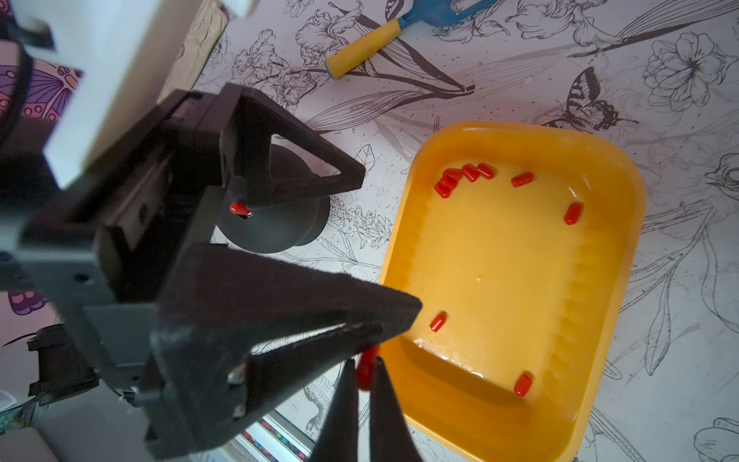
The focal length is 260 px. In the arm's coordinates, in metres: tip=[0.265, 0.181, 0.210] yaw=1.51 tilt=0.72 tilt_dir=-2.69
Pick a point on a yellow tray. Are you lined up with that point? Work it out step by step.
Yellow tray: at (524, 278)
Spot straight below the gripper: (438, 305)
Offset right in the picture ≈ 0.082 m
Offset up in the picture ≈ 0.028 m
Picture right, in the arm's axes = (cos(yaw), sin(yaw)) = (cos(1.51), sin(1.51)) = (0.061, 0.998)
Picture up, in the arm's axes = (-sin(yaw), cos(yaw)) = (-0.998, 0.061)
Move = offset right × picture right + offset up × picture up = 0.082 × (0.061, 0.998) + 0.028 × (-0.998, 0.061) = (-0.023, 0.084) m
New position = tip + move = (0.265, 0.181) + (-0.023, 0.084) = (0.242, 0.265) m
Distance to move = √((-0.023)² + 0.084²) = 0.087 m
Lined up (within 0.02 m)? 0.087 ≥ 0.02, so no
